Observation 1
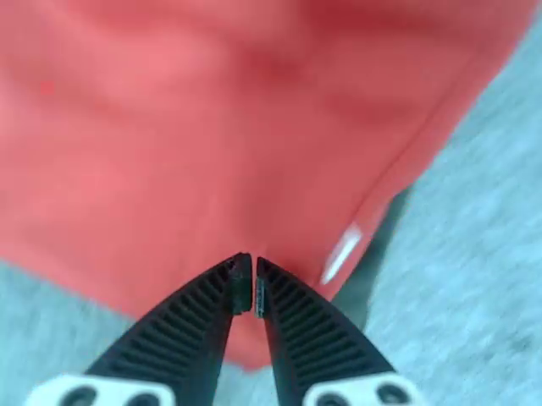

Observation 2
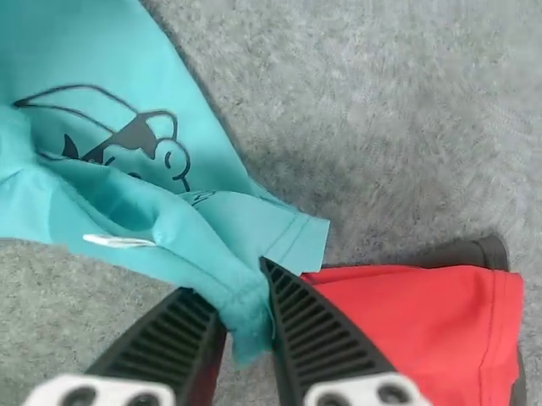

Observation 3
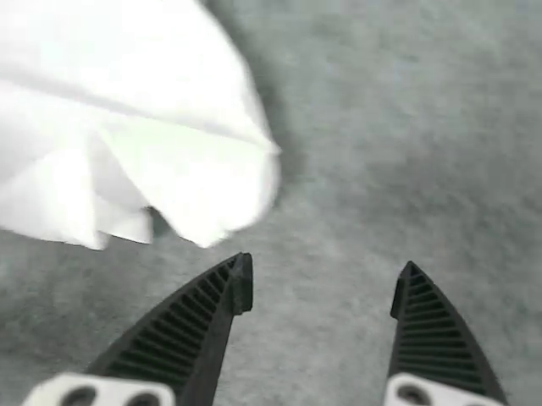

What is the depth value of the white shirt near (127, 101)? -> 0.22 metres
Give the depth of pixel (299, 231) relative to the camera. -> 0.23 metres
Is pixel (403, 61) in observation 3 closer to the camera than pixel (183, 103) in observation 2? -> yep
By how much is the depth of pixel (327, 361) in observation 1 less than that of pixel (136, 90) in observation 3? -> 0.13 metres
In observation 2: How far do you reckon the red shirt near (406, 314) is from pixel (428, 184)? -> 0.11 metres
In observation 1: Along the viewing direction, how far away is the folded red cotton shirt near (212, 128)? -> 0.15 metres
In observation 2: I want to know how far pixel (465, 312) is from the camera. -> 0.26 metres
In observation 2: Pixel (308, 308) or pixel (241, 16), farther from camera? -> pixel (241, 16)
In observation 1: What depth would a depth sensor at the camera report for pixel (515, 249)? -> 0.18 metres
